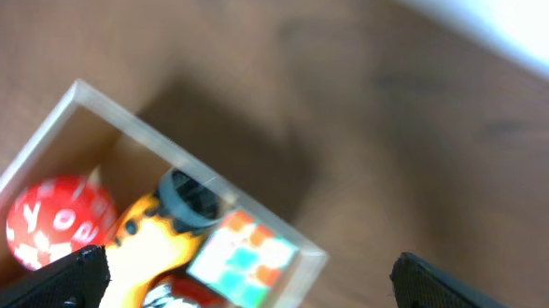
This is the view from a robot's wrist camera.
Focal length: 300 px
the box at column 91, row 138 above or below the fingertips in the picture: above
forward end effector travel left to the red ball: 3.1 in
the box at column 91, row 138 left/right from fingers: left 4.9 in
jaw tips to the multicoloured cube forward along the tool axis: 4.0 in
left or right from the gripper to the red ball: left
